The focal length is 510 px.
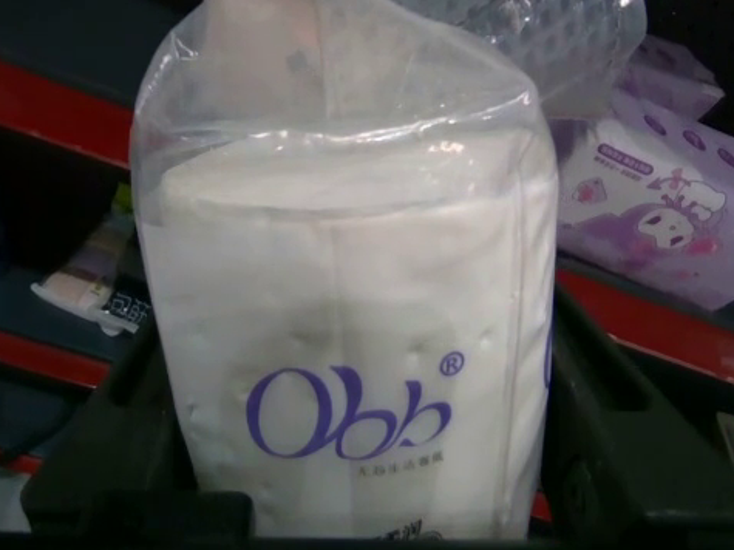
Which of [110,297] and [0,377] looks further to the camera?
[0,377]

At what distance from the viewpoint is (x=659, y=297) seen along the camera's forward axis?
16.78 inches

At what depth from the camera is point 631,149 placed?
1.131 ft

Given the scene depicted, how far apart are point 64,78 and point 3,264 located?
1.440ft

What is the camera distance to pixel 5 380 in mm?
874

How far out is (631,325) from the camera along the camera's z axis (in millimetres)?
438

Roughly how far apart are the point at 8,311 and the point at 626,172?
69.8 cm

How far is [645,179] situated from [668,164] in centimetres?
1.7

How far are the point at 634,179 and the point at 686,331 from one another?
0.557ft

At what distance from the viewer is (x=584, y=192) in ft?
1.196

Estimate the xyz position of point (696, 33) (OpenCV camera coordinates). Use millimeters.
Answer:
(316, -234, 514)

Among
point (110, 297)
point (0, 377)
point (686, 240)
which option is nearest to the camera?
point (686, 240)

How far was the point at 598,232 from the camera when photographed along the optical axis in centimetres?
38.6

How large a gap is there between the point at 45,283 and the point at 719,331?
74.6 cm

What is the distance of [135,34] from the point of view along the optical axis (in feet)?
1.230

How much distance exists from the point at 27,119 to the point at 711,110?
609mm

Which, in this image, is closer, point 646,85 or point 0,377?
point 646,85

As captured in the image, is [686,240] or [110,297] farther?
[110,297]

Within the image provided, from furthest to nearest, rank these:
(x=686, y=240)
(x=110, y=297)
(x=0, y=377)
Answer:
(x=0, y=377)
(x=110, y=297)
(x=686, y=240)

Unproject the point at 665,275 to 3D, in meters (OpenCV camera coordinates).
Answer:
(0.231, 0.001, 0.415)

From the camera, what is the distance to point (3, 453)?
0.827 metres

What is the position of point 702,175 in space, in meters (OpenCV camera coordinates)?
(0.224, -0.067, 0.358)

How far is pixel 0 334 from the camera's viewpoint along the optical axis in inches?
23.45
